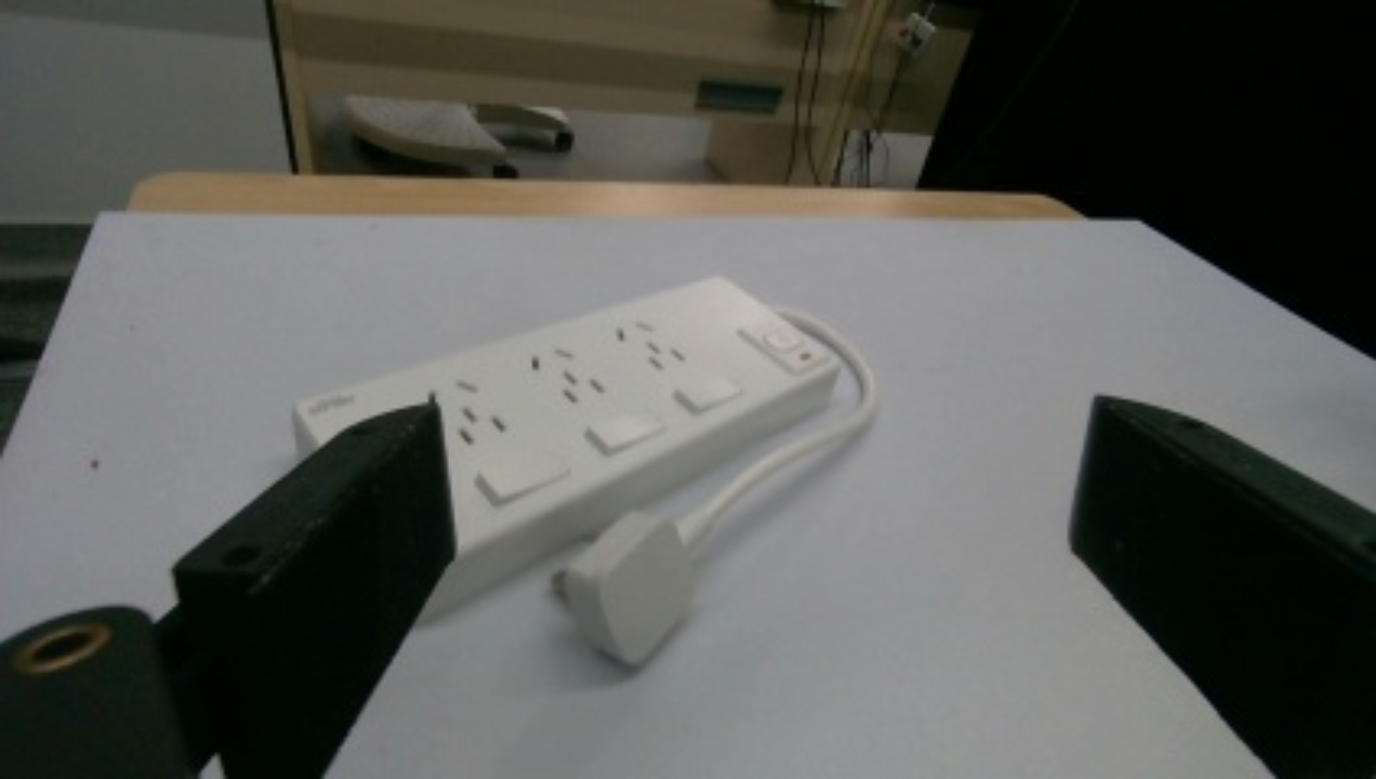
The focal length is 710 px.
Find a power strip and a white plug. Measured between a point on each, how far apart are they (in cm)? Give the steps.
Power strip: pixel (605, 404), depth ≈ 27.4 cm
White plug: pixel (624, 585), depth ≈ 20.4 cm
Offset in the image plane ≈ 5.3 cm
Depth offset = 27.4 - 20.4 = 7.0 cm
Straight-line distance = √(offset in the image plane² + depth offset²) = √(5.3² + 7.0²) = 8.8 cm
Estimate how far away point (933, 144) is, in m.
1.593
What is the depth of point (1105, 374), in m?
0.427
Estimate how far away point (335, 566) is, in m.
0.070
